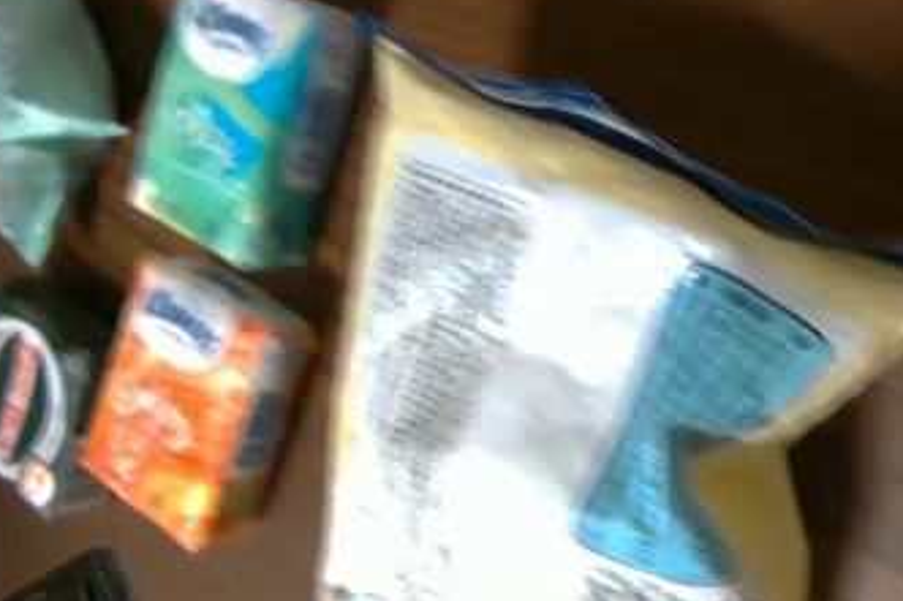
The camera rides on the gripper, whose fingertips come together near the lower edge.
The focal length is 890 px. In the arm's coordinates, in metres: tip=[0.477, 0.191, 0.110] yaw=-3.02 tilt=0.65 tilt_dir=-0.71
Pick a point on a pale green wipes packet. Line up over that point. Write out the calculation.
Pale green wipes packet: at (9, 20)
Spot straight below the gripper: (757, 474)
Offset right in the image ~ -0.235 m
Offset up in the image ~ 0.118 m
Image right, in the arm's axes = (cos(yaw), sin(yaw)) = (cos(-3.02), sin(-3.02)) = (-0.993, -0.121)
Image up, in the arm's axes = (-sin(yaw), cos(yaw)) = (0.121, -0.993)
Move = offset right * image right + offset up * image up = -0.235 * (-0.993, -0.121) + 0.118 * (0.121, -0.993) = (0.248, -0.089) m
New position = tip + move = (0.477, 0.191) + (0.248, -0.089) = (0.725, 0.102) m
Length of the move = sqrt(0.248**2 + (-0.089)**2) = 0.263 m
Already lined up (within 0.02 m)? 0.263 >= 0.02, so no
